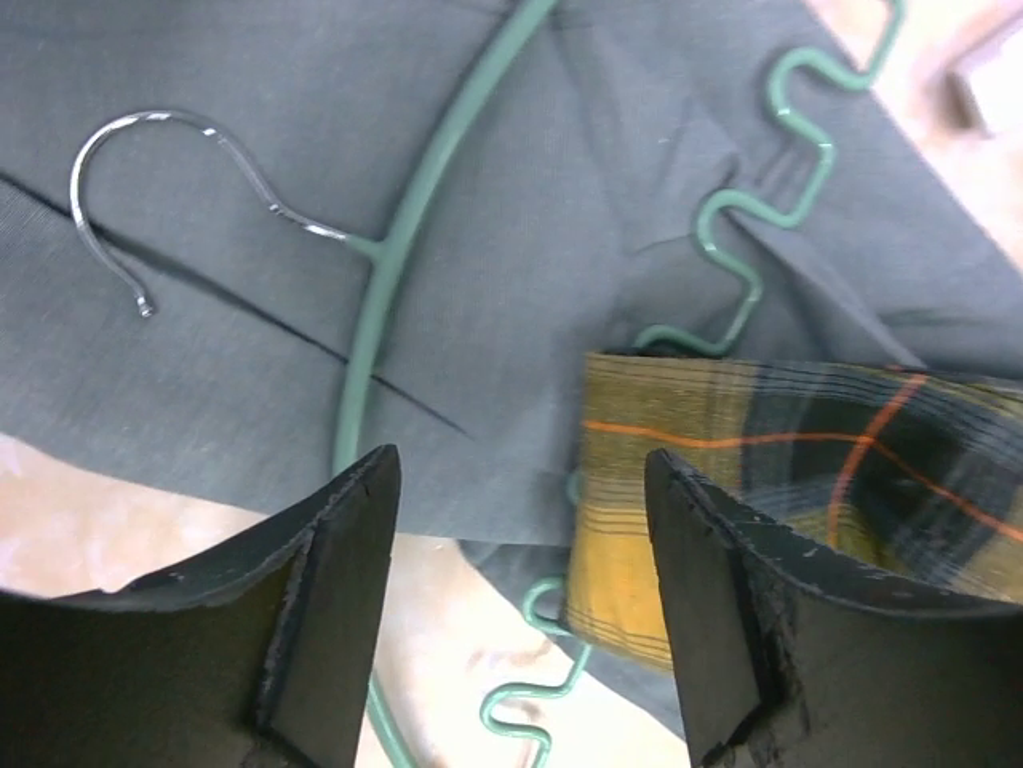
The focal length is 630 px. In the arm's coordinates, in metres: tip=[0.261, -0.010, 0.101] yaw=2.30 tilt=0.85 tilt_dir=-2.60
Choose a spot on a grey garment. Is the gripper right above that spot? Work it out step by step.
Grey garment: at (555, 248)
Going straight down, the gripper lands at: (493, 438)
Offset right in the picture ≈ 0.017 m
Offset up in the picture ≈ 0.058 m
Picture right, in the arm's axes = (cos(yaw), sin(yaw)) = (cos(2.30), sin(2.30)) = (-0.666, 0.746)
Picture up, in the arm's axes = (-sin(yaw), cos(yaw)) = (-0.746, -0.666)
Move = offset right · picture right + offset up · picture up = 0.017 · (-0.666, 0.746) + 0.058 · (-0.746, -0.666) = (-0.055, -0.026) m
New position = tip + move = (0.261, -0.010) + (-0.055, -0.026) = (0.206, -0.036) m
Distance to move = √((-0.055)² + (-0.026)²) = 0.061 m
Lined up (within 0.02 m)? 0.061 ≥ 0.02, so no
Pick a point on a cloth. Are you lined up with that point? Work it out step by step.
Cloth: at (889, 464)
Going straight down, the gripper lands at: (493, 438)
Offset right in the picture ≈ 0.100 m
Offset up in the picture ≈ -0.004 m
Picture right, in the arm's axes = (cos(yaw), sin(yaw)) = (cos(2.30), sin(2.30)) = (-0.666, 0.746)
Picture up, in the arm's axes = (-sin(yaw), cos(yaw)) = (-0.746, -0.666)
Move = offset right · picture right + offset up · picture up = 0.100 · (-0.666, 0.746) + (-0.004) · (-0.746, -0.666) = (-0.064, 0.077) m
New position = tip + move = (0.261, -0.010) + (-0.064, 0.077) = (0.197, 0.067) m
Distance to move = √((-0.064)² + 0.077²) = 0.100 m
Lined up (within 0.02 m)? 0.100 ≥ 0.02, so no
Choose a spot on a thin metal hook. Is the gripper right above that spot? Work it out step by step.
Thin metal hook: at (214, 132)
Going straight down, the gripper lands at: (493, 438)
Offset right in the picture ≈ -0.074 m
Offset up in the picture ≈ 0.084 m
Picture right, in the arm's axes = (cos(yaw), sin(yaw)) = (cos(2.30), sin(2.30)) = (-0.666, 0.746)
Picture up, in the arm's axes = (-sin(yaw), cos(yaw)) = (-0.746, -0.666)
Move = offset right · picture right + offset up · picture up = -0.074 · (-0.666, 0.746) + 0.084 · (-0.746, -0.666) = (-0.013, -0.111) m
New position = tip + move = (0.261, -0.010) + (-0.013, -0.111) = (0.248, -0.121) m
Distance to move = √((-0.013)² + (-0.111)²) = 0.112 m
Lined up (within 0.02 m)? 0.112 ≥ 0.02, so no
